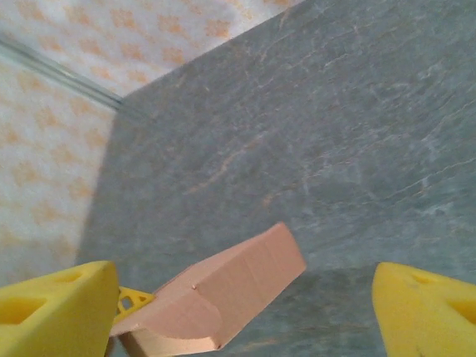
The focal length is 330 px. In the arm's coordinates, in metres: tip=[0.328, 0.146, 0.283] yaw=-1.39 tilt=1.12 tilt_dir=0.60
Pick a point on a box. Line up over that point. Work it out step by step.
Box: at (225, 290)
Spot straight below the gripper: (451, 315)
Error right in the image ≈ -0.094 m
Error up in the image ≈ 0.011 m
Image right, in the arm's axes = (cos(yaw), sin(yaw)) = (cos(-1.39), sin(-1.39)) = (0.180, -0.984)
Image up, in the arm's axes = (-sin(yaw), cos(yaw)) = (0.984, 0.180)
Move = error right * image right + error up * image up = -0.094 * (0.180, -0.984) + 0.011 * (0.984, 0.180) = (-0.006, 0.094) m
Goal = tip + move = (0.328, 0.146) + (-0.006, 0.094) = (0.322, 0.240) m
Distance to move = sqrt((-0.006)^2 + 0.094^2) = 0.094 m
Lined up before moving (within 0.02 m)? 0.094 >= 0.02, so no
